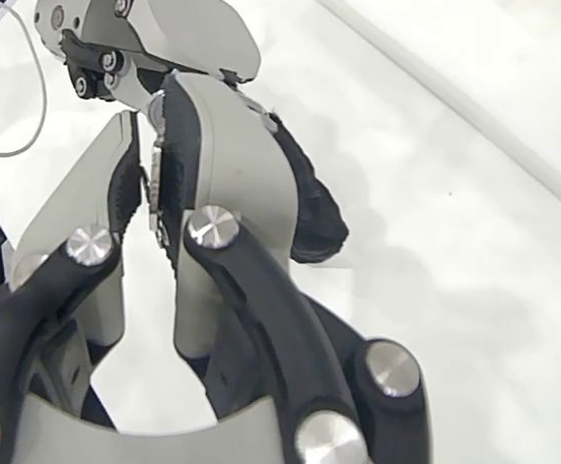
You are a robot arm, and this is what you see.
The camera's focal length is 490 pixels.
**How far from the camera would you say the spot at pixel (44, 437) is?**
roughly 6.3cm

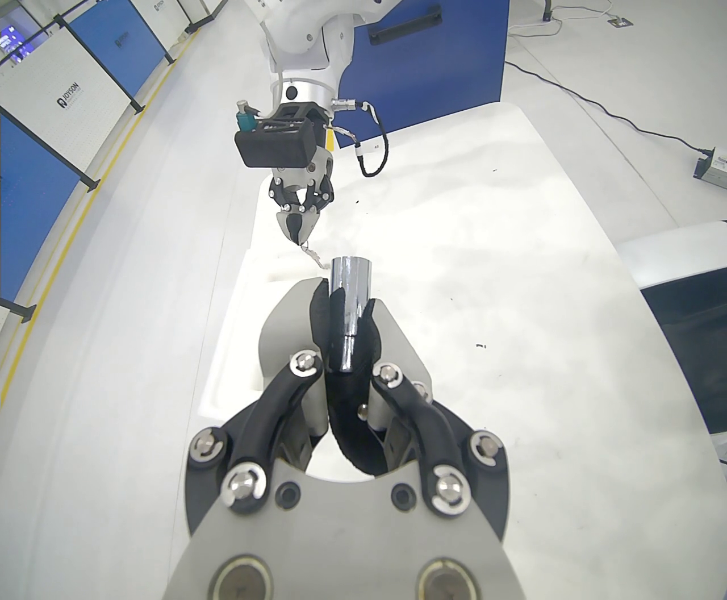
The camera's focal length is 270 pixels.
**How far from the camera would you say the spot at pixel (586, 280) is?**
roughly 34.9cm

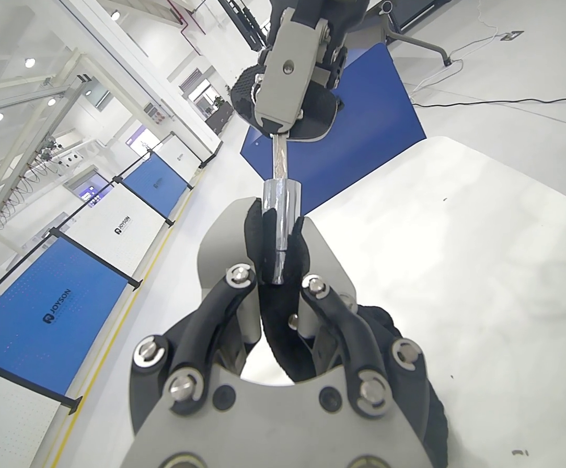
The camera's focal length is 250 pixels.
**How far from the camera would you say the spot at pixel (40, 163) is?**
roughly 453.9cm

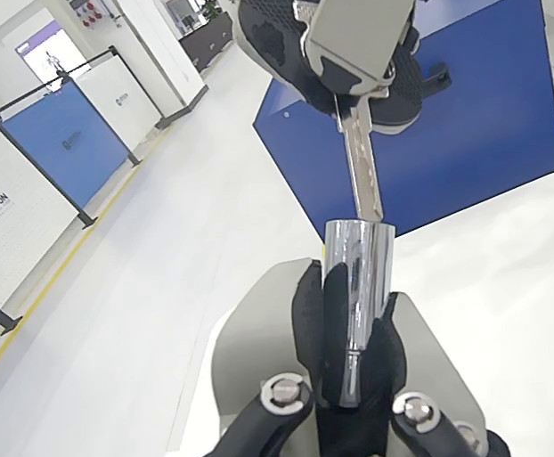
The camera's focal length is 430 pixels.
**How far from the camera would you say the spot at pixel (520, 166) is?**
roughly 61.1cm

